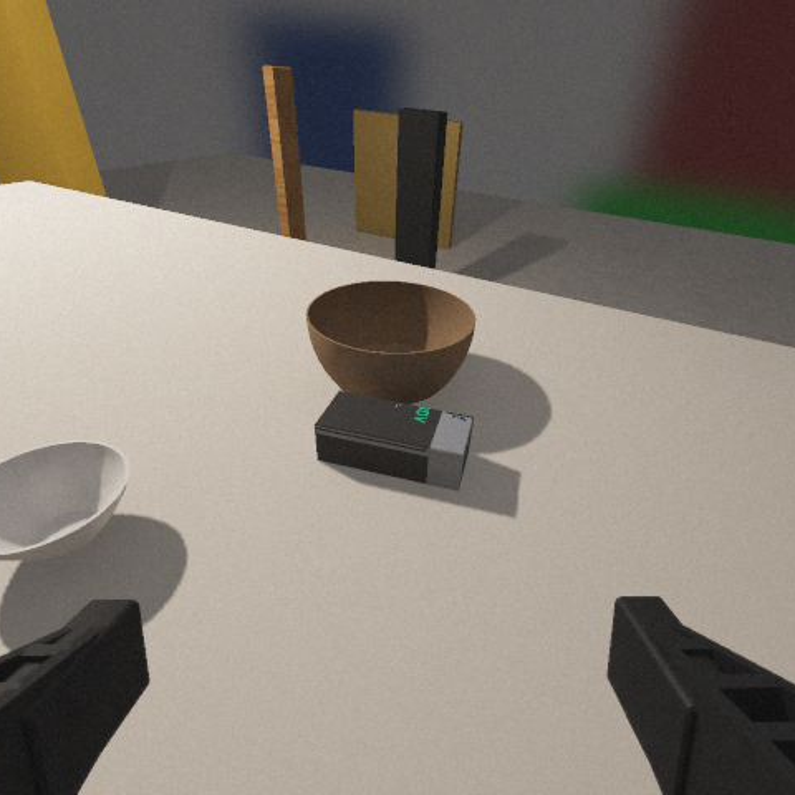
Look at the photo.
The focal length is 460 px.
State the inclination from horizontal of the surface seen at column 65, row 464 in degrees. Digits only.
58

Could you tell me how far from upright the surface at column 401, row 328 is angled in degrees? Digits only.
27

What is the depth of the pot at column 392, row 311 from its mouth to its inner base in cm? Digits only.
6

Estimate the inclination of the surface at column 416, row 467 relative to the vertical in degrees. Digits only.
0

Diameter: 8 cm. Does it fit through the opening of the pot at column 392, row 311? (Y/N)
Y.

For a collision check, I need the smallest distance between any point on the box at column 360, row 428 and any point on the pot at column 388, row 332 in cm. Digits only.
2

